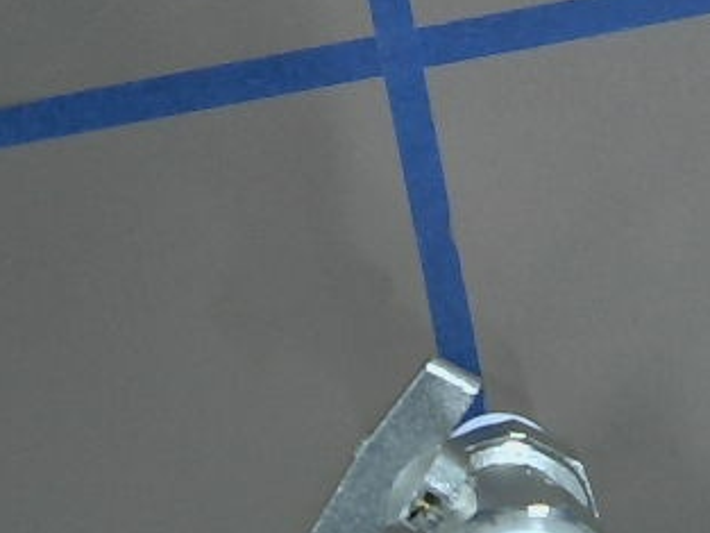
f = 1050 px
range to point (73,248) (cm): 27
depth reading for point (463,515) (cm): 20
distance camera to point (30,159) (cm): 26
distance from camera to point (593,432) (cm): 26
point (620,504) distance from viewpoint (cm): 27
